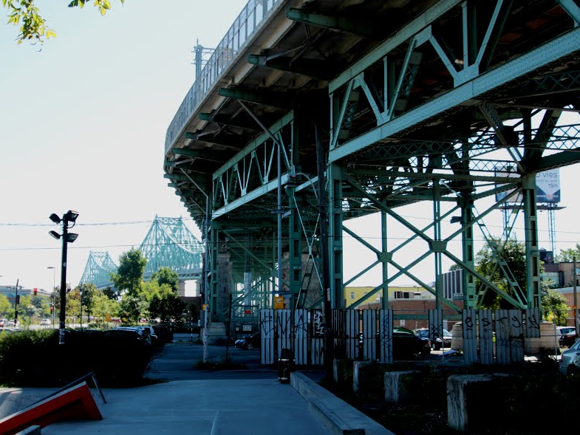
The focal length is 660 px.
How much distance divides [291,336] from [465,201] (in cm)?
1206

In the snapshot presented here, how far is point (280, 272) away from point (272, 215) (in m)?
15.4

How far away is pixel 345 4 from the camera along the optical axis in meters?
21.0

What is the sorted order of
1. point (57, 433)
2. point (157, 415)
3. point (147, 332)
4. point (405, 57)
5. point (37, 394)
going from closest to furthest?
point (57, 433) → point (157, 415) → point (37, 394) → point (405, 57) → point (147, 332)

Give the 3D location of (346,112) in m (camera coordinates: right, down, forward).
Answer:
(2.14, -4.01, 25.35)

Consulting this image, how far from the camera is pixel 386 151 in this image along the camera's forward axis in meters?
24.5

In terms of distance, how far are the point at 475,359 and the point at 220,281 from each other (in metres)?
31.3

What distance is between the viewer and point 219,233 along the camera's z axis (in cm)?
4882

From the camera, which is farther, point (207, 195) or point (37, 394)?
point (207, 195)

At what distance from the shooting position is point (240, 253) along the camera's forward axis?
2847 inches

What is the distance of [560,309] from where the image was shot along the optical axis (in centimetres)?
5854

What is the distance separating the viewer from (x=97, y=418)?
1378 cm

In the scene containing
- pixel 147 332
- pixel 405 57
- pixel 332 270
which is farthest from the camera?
pixel 147 332

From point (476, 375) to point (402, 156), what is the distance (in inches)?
580

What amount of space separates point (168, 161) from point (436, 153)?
87.3ft

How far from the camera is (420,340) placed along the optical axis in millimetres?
32110

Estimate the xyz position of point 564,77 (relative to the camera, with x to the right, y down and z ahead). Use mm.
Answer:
(6434, -3304, 15856)

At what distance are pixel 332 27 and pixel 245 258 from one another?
152 ft

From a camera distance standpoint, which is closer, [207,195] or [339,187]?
[339,187]

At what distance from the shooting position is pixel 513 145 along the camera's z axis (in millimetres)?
22444

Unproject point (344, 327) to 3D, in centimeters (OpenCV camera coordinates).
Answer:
(204, 413, 2506)

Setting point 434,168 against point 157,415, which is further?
point 434,168

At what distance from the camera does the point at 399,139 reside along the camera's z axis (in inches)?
860
